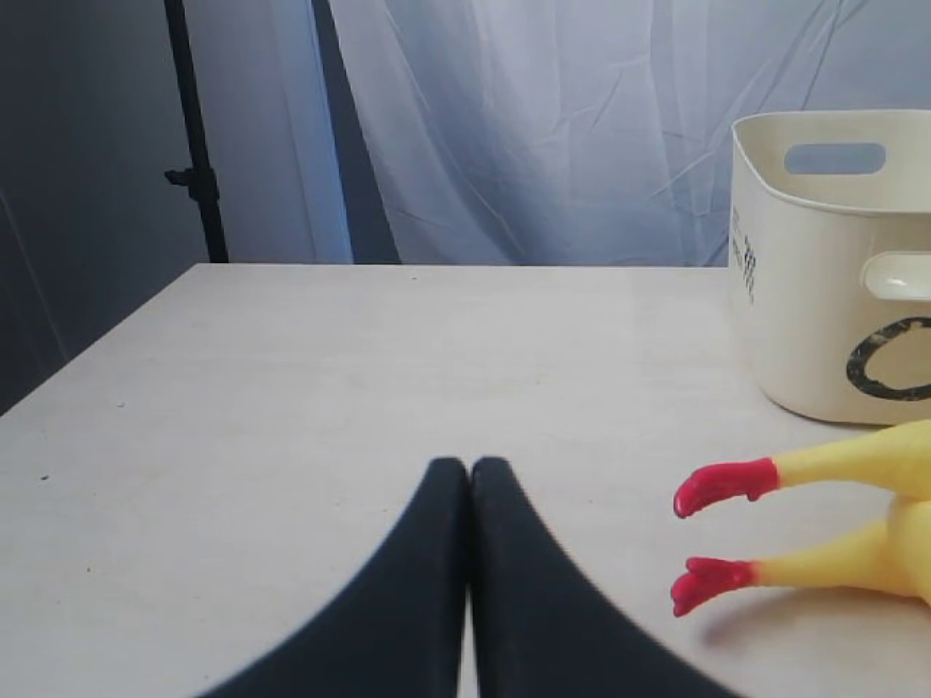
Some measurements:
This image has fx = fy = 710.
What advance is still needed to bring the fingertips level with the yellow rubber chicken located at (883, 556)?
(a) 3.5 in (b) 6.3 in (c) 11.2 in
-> (b)
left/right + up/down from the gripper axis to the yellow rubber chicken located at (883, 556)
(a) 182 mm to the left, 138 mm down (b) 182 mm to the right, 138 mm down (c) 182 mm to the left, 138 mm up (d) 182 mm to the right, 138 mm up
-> (b)
